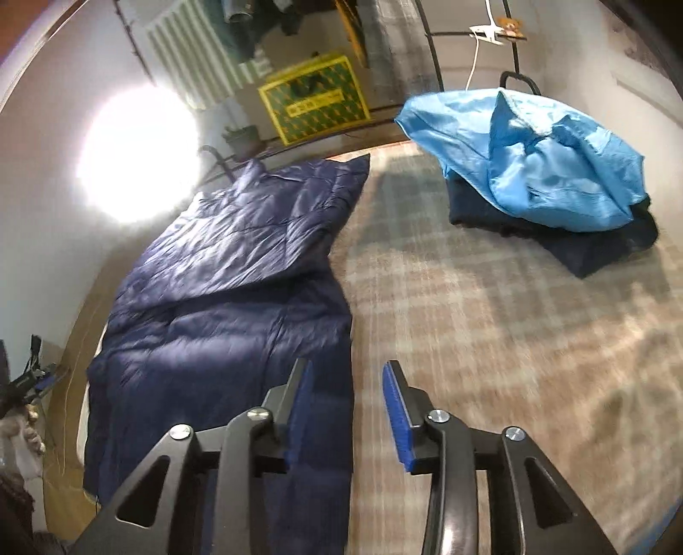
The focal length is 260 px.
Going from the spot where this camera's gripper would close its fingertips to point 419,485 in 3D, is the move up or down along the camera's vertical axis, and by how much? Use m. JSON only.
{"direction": "down", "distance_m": 0.090}

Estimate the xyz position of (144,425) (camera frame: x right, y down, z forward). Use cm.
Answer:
(-22.0, 14.5, 21.0)

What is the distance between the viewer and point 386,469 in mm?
152

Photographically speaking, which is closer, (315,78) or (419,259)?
(419,259)

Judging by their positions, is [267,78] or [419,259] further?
[267,78]

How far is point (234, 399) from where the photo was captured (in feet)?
0.645

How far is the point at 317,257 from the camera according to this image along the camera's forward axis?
246 mm

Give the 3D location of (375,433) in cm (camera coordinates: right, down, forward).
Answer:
(2.4, 9.8, 17.0)

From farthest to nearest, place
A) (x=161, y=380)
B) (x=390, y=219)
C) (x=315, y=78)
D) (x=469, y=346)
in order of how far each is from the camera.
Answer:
(x=315, y=78) > (x=390, y=219) > (x=161, y=380) > (x=469, y=346)

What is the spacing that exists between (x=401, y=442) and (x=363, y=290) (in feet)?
0.598

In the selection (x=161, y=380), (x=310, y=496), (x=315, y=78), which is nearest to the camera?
(x=310, y=496)

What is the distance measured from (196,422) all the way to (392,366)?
193 mm

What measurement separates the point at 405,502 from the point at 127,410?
31.5 centimetres

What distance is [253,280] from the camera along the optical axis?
0.264 meters

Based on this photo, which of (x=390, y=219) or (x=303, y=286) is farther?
(x=390, y=219)

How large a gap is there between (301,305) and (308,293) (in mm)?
13

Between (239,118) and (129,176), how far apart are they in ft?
1.906

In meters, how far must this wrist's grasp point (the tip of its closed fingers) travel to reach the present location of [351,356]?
0.085

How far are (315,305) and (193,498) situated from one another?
18.8cm

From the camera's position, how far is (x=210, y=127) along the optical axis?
937 mm

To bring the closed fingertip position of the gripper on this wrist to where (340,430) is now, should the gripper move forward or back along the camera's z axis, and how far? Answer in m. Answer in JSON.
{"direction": "forward", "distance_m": 0.040}

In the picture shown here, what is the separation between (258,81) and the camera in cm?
75.6

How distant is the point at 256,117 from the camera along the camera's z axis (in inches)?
36.52

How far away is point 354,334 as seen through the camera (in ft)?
0.740

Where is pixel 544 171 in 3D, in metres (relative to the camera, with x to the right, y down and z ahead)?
(0.207, -0.127, 0.188)

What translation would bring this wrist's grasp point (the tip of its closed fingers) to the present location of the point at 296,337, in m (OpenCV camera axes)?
(-0.039, -0.002, 0.088)

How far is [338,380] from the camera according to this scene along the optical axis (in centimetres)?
19.0
